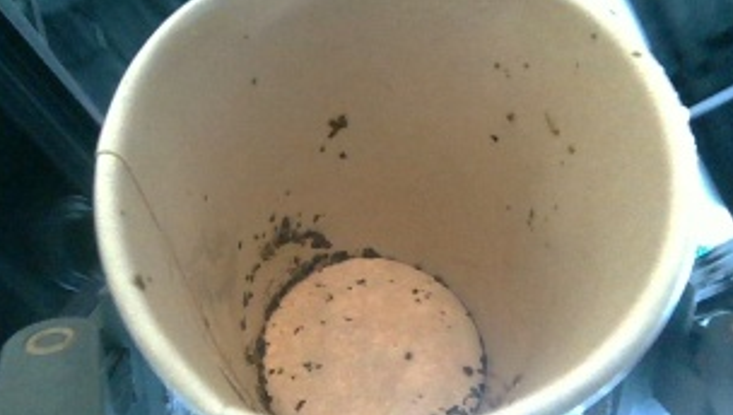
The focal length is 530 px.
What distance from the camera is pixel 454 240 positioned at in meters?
0.14

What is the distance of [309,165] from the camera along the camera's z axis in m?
0.13

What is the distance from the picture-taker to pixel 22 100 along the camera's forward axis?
1.07 m

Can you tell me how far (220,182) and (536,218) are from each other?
0.202 feet

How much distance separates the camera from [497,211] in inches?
4.72

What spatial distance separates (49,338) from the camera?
6.5 centimetres

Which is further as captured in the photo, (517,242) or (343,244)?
(343,244)

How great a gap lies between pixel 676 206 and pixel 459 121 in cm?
5.4

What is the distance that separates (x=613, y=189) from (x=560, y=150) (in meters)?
0.01

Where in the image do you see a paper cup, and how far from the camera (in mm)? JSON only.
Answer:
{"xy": [391, 203], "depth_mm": 148}

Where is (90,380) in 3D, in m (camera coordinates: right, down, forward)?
(-0.032, 0.020, 0.059)

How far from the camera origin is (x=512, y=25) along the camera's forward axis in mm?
90

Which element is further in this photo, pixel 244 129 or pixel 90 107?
pixel 90 107

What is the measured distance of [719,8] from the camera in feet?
5.00

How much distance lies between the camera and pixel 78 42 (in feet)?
4.64

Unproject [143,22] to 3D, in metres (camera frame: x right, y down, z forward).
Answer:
(-0.685, -0.568, 1.538)

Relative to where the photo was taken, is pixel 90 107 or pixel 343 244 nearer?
pixel 343 244
